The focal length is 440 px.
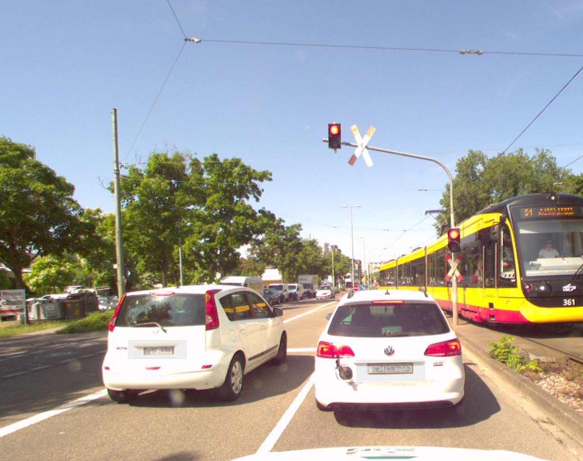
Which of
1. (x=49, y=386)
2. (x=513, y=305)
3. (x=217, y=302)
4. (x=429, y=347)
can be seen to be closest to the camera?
(x=429, y=347)

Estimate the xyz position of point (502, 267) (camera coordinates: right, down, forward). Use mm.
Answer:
(5444, 917, 10400)

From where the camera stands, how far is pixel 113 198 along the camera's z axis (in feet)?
80.0

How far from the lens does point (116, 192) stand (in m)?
24.4

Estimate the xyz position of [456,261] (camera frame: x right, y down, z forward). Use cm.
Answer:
(518, 93, 1287)

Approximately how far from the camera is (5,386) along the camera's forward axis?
8201 millimetres

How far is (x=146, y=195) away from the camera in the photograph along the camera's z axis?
83.4 ft

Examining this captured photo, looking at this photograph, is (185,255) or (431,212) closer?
(431,212)

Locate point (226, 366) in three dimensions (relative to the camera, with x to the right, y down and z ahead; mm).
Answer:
(-773, 1720, 5681)

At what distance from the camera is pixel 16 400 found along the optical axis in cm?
687

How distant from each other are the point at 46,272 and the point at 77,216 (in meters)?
31.4

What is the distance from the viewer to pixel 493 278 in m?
10.6

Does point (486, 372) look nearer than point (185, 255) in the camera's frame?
Yes

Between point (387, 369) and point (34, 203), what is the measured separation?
24.7m

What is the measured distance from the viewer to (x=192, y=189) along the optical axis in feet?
92.7

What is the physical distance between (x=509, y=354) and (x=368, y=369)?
12.4ft

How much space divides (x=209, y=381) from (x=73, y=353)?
8.55 metres

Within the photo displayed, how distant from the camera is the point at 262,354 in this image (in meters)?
7.04

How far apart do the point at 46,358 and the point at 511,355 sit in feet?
36.3

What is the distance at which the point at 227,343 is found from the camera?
230 inches

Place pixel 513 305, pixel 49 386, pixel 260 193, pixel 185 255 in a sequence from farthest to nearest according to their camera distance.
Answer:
pixel 260 193, pixel 185 255, pixel 513 305, pixel 49 386

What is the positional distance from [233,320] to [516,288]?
291 inches

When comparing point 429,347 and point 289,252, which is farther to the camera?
point 289,252
